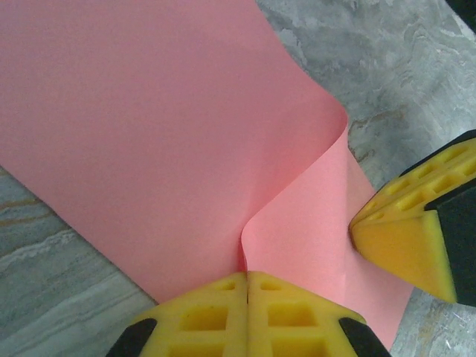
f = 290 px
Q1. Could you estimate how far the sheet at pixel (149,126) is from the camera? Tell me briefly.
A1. The depth is 3.3 in.

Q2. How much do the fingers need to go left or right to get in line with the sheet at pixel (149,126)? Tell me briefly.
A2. Estimate: 1.1 in left.

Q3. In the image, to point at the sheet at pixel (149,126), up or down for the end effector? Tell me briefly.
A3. Up, toward the sheet at pixel (149,126).

